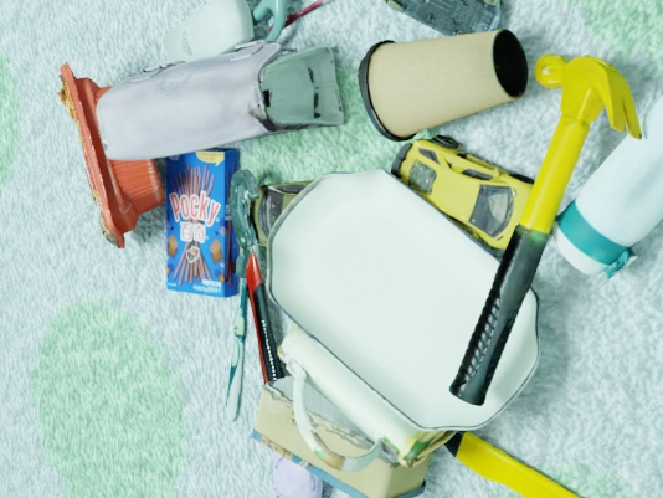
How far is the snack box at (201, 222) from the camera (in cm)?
122.1
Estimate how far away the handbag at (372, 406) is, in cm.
102.1
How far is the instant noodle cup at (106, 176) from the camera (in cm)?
121.7
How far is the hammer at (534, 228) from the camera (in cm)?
93.2
